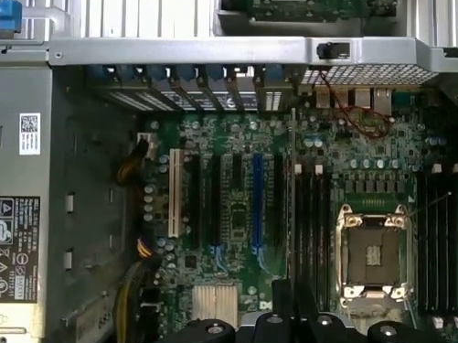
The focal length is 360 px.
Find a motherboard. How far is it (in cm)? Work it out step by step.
Location: (327, 192)
Edges: (144, 219), (457, 215)
Span in pixels = sqrt((457 - 144)^2 + (219 - 215)^2) = 313 px
Real span ≈ 31.3 cm
Distance = focal length * real span / span in pixels = 360 * 31.3 / 313 = 36.0 cm
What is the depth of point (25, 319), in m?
0.214
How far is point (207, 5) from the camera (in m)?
0.390
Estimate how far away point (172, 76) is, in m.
0.257
